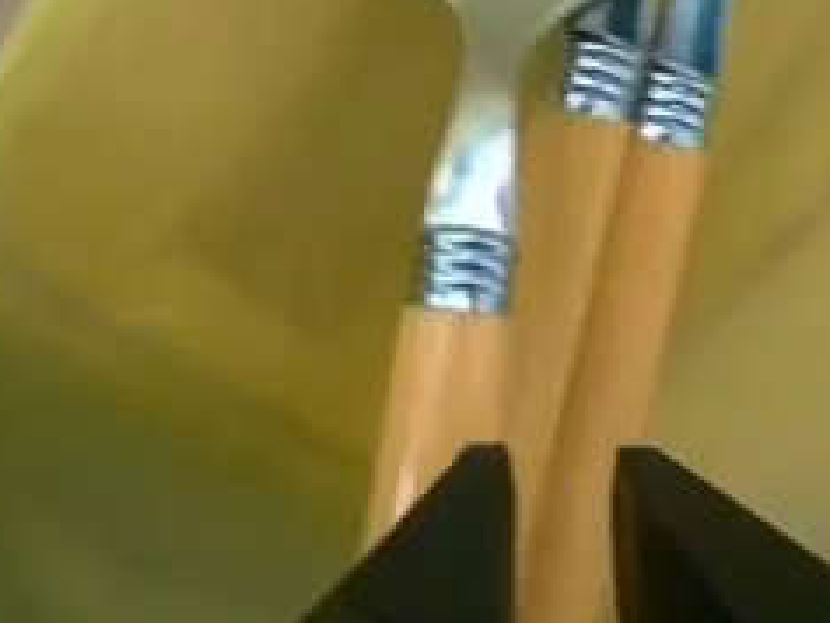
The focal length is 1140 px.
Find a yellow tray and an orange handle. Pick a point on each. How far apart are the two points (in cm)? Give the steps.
Yellow tray: pixel (43, 463), depth ≈ 16.7 cm
Orange handle: pixel (446, 365), depth ≈ 12.6 cm
Gap across the image ≈ 6.2 cm
Depth gap = 16.7 - 12.6 = 4.1 cm
Total distance = √(gap across the image² + depth gap²) = √(6.2² + 4.1²) = 7.4 cm
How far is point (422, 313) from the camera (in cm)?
12.7
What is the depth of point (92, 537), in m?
0.163
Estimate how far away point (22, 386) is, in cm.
17.4
